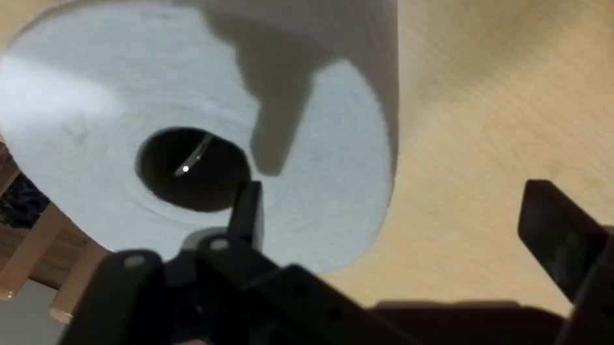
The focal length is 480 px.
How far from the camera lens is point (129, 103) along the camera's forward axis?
0.488ft

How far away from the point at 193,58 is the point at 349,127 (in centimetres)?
5.1

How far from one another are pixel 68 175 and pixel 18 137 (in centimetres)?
2.1

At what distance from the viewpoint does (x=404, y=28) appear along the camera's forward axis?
0.42m

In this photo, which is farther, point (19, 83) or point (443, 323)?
point (19, 83)

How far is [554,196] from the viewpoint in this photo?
14.4 centimetres

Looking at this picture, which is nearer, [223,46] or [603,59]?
[223,46]

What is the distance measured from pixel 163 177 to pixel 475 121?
37.9 centimetres

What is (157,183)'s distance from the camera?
17.7 cm

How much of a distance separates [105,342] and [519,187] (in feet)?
1.70

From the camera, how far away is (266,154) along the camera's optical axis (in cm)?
15.9

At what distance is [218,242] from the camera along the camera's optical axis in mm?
116

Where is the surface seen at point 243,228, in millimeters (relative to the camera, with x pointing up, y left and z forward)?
(-15, 17, 127)

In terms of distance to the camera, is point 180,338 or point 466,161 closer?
point 180,338

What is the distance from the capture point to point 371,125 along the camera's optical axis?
14.7 centimetres

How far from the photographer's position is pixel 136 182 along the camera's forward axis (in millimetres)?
176

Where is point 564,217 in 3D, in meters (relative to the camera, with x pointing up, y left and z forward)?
(-0.013, -0.073, 0.136)
